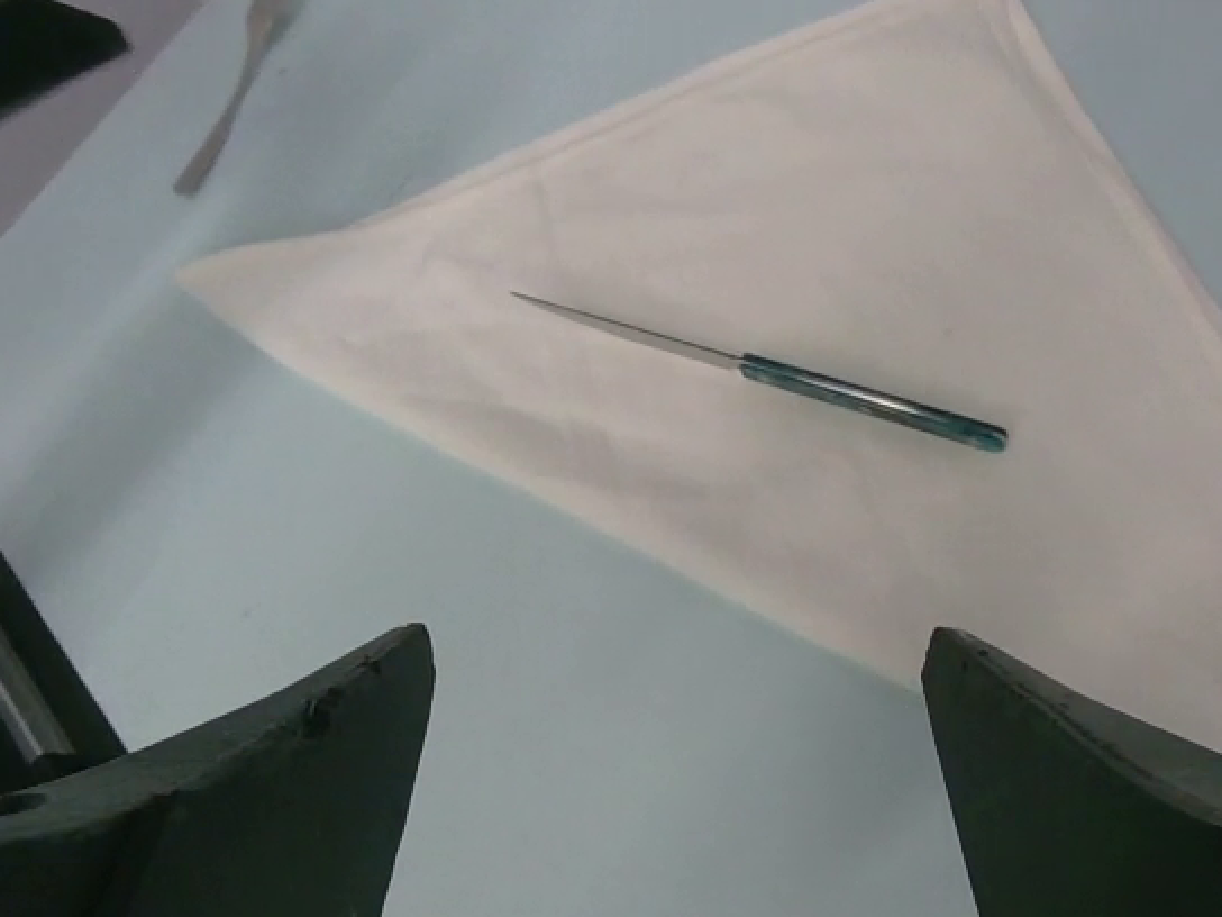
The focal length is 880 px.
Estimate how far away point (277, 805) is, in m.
0.094
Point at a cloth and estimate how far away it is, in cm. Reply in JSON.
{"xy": [881, 201], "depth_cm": 40.0}
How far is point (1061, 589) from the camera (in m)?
0.337
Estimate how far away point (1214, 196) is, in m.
0.356
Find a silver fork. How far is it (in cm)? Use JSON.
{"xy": [207, 151], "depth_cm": 54.6}
